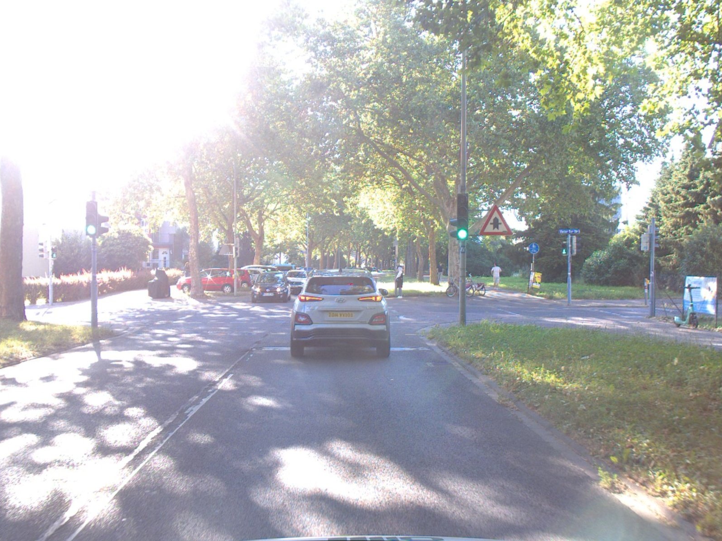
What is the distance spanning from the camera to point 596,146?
122ft

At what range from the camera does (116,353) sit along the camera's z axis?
542 inches

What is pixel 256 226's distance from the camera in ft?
226

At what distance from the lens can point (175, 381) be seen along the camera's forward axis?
33.7 ft

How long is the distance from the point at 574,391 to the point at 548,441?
184 centimetres

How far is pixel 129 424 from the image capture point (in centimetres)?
729

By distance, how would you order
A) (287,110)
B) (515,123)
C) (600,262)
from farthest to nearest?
(600,262), (287,110), (515,123)

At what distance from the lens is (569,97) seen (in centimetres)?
1390

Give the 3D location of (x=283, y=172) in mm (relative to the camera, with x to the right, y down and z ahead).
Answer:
(-5502, -6571, 51396)

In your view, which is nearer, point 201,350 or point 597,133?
point 201,350

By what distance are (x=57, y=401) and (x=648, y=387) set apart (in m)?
6.84

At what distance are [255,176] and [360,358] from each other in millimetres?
36828

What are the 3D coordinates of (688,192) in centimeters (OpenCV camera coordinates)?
(1939, -439, 4353)

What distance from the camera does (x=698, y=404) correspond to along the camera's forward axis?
7448 millimetres

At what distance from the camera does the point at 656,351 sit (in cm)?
1130

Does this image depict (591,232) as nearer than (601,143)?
No

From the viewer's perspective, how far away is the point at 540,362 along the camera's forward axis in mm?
10555

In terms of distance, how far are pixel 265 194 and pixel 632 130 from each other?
30.1 m

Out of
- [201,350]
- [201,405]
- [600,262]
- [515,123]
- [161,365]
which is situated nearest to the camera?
[201,405]

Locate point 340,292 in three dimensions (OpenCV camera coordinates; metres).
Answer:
(-0.36, 0.37, 12.51)

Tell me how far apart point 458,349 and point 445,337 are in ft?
7.24

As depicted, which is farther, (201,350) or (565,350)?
(201,350)

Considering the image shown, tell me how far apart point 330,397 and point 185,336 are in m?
9.56
